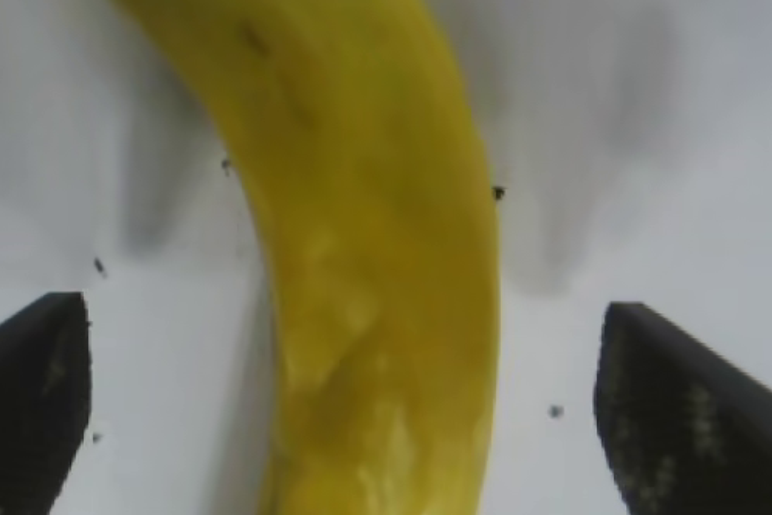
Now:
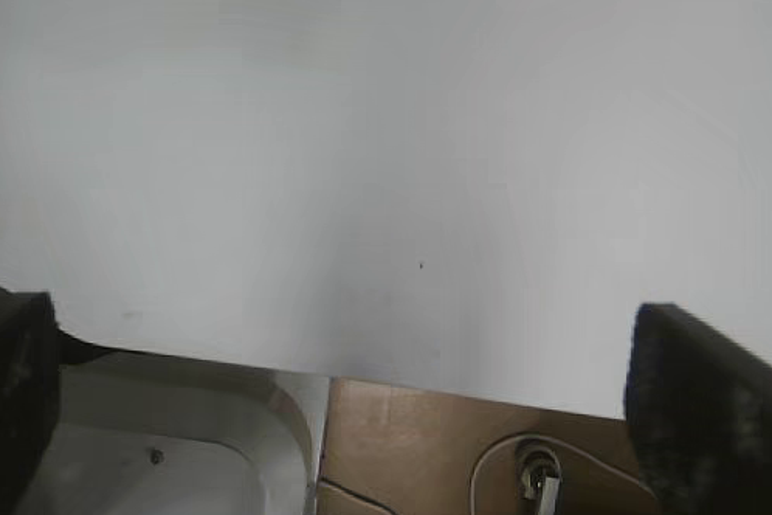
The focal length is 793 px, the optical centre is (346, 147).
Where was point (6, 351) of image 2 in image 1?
on the gripper
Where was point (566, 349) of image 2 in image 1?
out of view
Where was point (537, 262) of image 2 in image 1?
out of view
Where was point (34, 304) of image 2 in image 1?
on the gripper
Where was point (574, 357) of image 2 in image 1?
out of view
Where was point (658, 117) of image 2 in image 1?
out of view
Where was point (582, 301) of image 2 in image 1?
out of view
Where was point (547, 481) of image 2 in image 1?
out of view
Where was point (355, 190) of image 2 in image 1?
out of view
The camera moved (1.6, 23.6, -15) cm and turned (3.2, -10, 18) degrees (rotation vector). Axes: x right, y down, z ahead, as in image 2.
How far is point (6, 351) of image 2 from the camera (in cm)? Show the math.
In image 1: it moves with the camera, so can't triangulate
Estimated depth ≈ 10.3 cm
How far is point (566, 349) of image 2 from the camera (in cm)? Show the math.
In image 1: out of view, so can't triangulate
Estimated depth ≈ 32.6 cm
